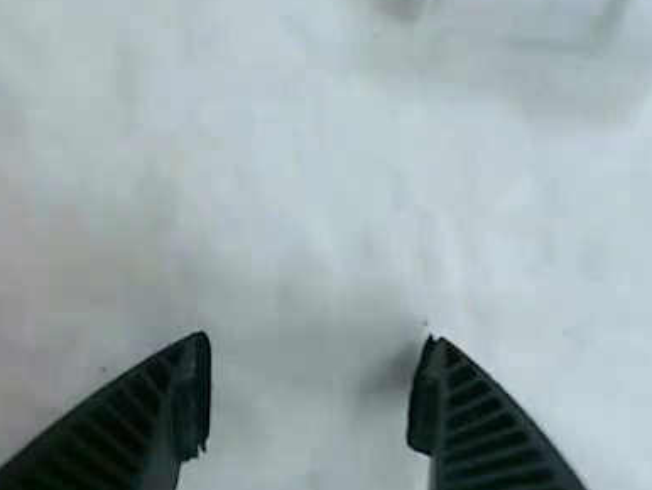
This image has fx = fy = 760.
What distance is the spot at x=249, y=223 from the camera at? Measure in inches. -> The camera is 4.7 inches from the spot at x=249, y=223.
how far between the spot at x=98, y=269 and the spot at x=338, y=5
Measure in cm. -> ~5.4 centimeters
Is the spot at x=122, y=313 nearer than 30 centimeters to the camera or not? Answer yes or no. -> yes
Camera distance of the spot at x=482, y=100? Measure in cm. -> About 12.0 centimeters from the camera.
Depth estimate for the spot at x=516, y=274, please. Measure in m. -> 0.125 meters or so.
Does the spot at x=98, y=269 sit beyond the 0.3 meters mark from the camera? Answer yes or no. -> no
